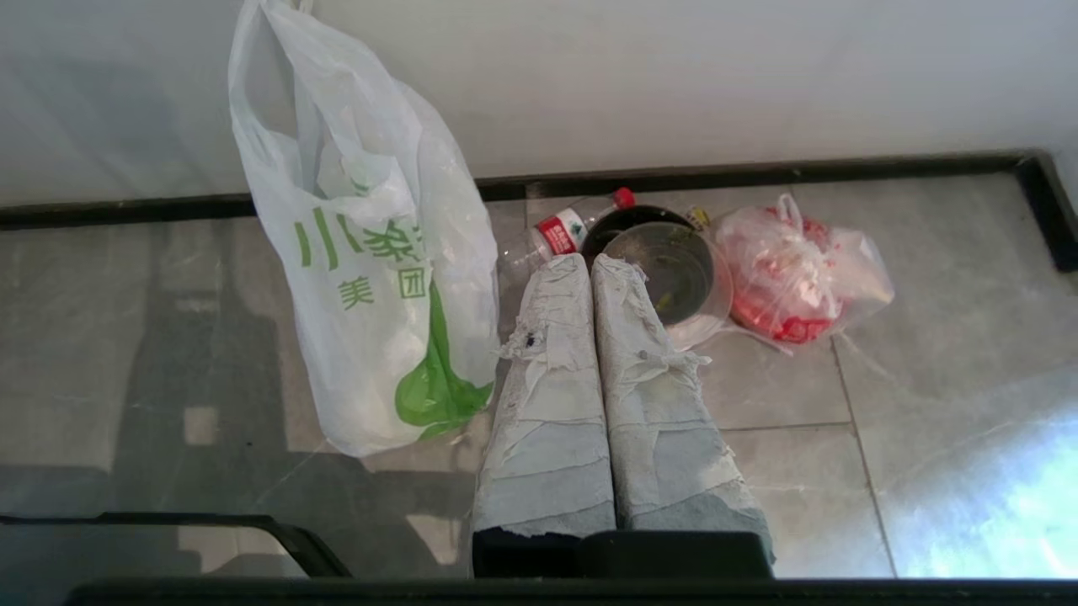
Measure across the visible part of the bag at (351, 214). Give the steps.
True span ≈ 19.6 cm
Edge pixels: (269, 239), (471, 178)
Apparent span = √((471 - 269)² + (239 - 178)²) = 211 px
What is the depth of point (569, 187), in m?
0.813
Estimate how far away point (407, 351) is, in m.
0.573
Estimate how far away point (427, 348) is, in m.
0.575
